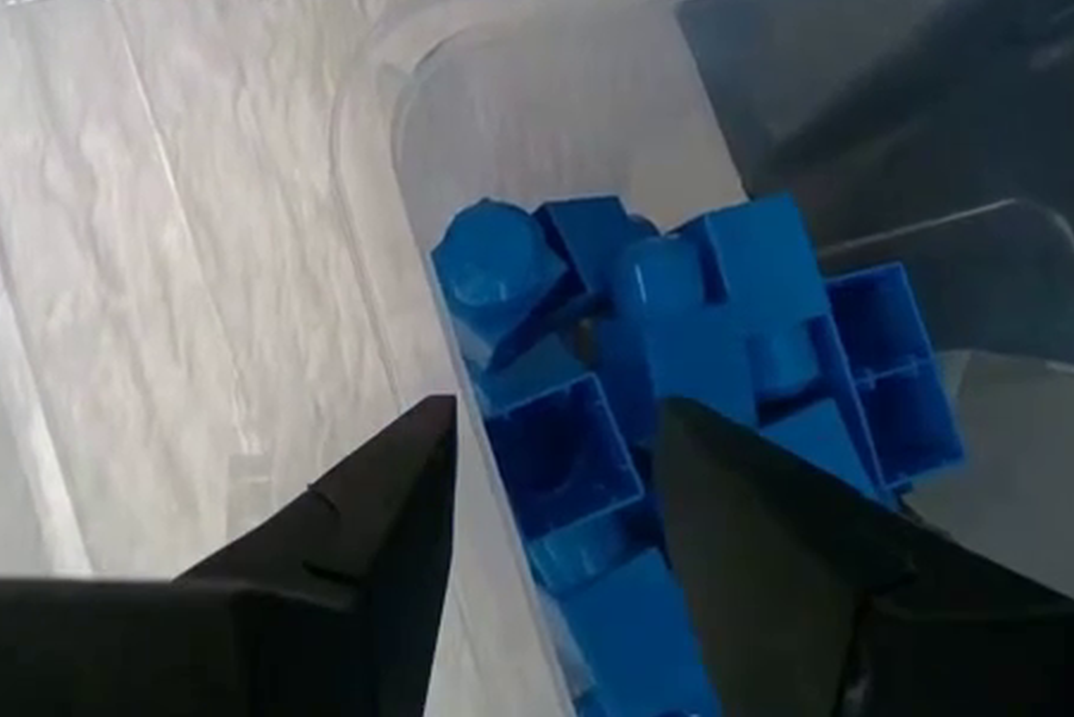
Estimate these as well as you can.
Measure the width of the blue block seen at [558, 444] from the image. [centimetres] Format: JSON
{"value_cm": 3.5}
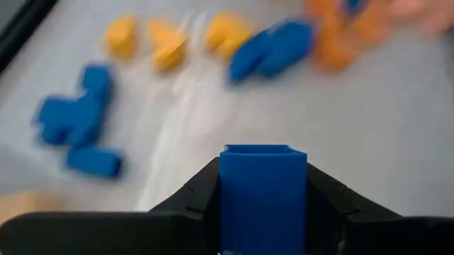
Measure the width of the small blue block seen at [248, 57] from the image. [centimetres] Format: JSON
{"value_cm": 3.6}
